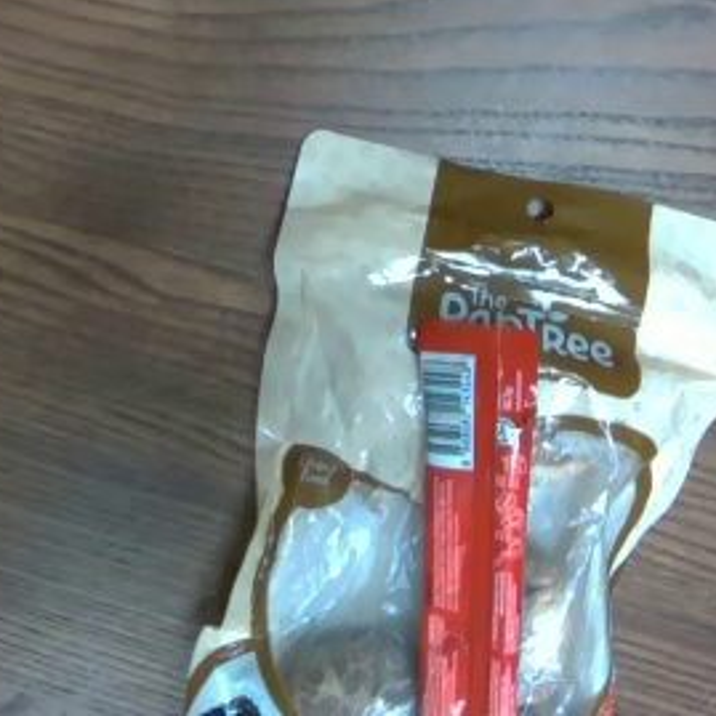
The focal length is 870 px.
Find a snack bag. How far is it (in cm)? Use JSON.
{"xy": [427, 240], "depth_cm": 26.5}
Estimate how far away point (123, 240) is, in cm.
28.7
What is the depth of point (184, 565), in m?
0.293
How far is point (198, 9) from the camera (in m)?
0.281
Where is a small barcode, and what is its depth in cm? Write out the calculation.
Pixel: (445, 368)
Opposite edges: (448, 355), (448, 467)
Span in the image = 467 - 355 = 112 px
Real span ~ 3.2 cm
Depth = focal length * real span / span in the image = 870 * 3.2 / 112 = 24.9 cm
